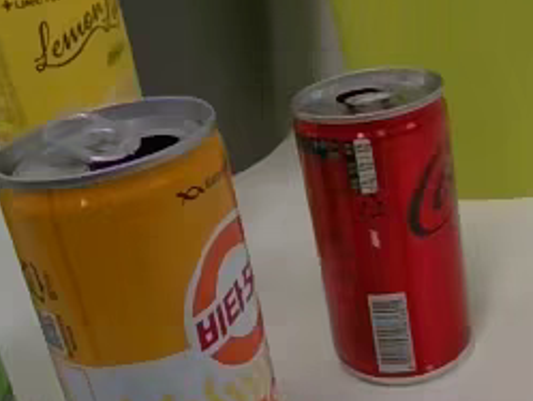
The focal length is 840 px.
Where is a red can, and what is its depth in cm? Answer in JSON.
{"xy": [377, 168], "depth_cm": 27.0}
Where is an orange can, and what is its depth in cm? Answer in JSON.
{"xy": [135, 258], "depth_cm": 17.7}
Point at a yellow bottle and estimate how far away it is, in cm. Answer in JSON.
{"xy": [39, 20], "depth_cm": 31.5}
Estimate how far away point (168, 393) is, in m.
0.19
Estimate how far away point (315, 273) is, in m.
0.39
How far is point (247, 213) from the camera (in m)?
0.47
